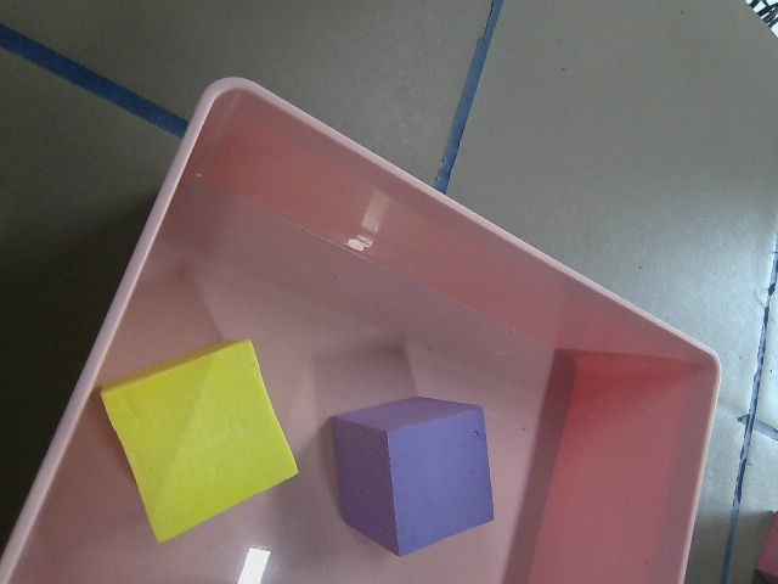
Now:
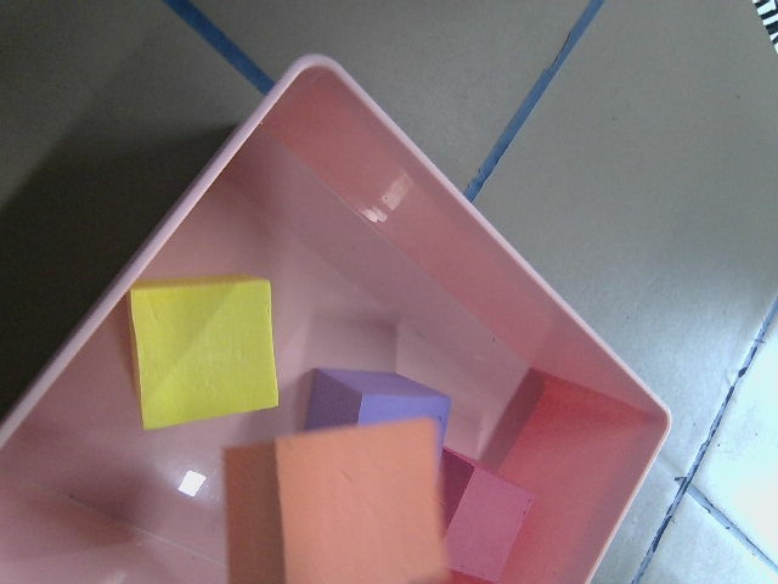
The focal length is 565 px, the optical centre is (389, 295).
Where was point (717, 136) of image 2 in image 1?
[674, 59]
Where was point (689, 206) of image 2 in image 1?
[667, 136]
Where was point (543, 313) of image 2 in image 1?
[555, 288]
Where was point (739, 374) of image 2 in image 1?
[769, 292]
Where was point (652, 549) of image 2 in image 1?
[736, 499]
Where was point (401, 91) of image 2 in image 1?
[338, 102]
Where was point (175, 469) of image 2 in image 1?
[210, 570]
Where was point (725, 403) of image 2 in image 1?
[764, 326]
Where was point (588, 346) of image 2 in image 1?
[613, 309]
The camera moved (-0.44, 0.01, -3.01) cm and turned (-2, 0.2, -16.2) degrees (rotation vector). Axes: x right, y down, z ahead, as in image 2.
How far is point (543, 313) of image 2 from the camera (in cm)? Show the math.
In image 1: (555, 288)
Lens distortion: small
Corrected for the turn = (555, 288) rotated by (2, -0.2, 16.2) degrees = (551, 315)
Disparity in x = 551 - 543 = 8 px, too small to triangulate
Depth by eye: about 32.9 cm
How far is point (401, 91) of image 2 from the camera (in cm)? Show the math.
In image 1: (338, 102)
Lens distortion: small
Corrected for the turn = (338, 102) rotated by (2, -0.2, 16.2) degrees = (395, 73)
Disparity in y = 73 - 91 = -18 px
Pixels from centre = 73 - 295 = -222 px
Depth = (focal length * move down - pixels from centre * move ahead) / disparity = (565 * 0.01 - (-222) * (-3.01)) / (-18) = (5.65 - 668.22) / (-18) = -662.57 / (-18) = 36.8 cm
